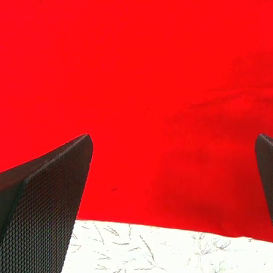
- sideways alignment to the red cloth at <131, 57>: left: 3.3 centimetres
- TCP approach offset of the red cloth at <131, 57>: 8.8 centimetres
